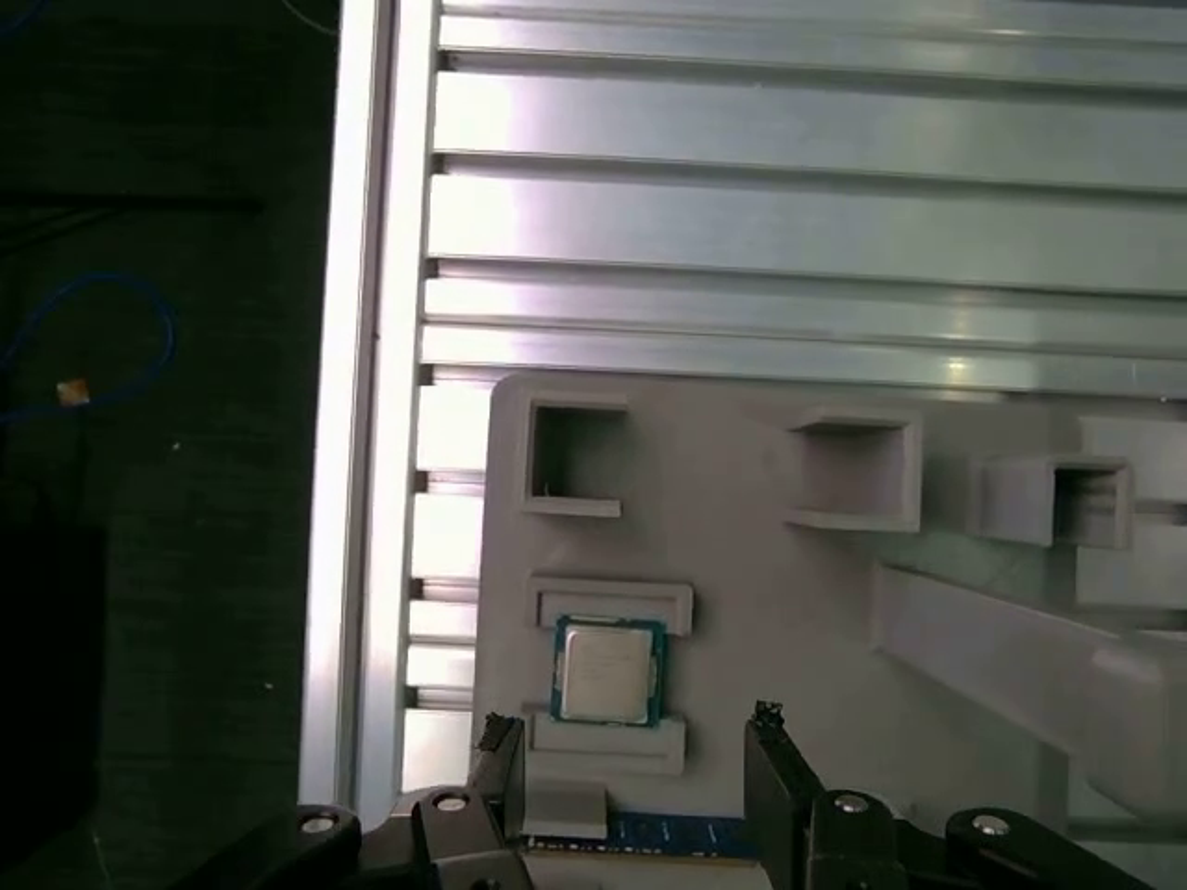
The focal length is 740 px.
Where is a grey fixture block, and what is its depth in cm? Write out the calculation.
Position in the image: (644, 601)
Edge pixels: (529, 602), (692, 609)
Apparent size = √((692 − 529)² + (609 − 602)²) = 163 px
Real size ≈ 5.6 cm
Distance = focal length × real size ÷ apparent size = 740 × 5.6 ÷ 163 = 25.4 cm
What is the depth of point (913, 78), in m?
0.278
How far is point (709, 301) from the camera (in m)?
0.275
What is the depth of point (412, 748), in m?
0.270
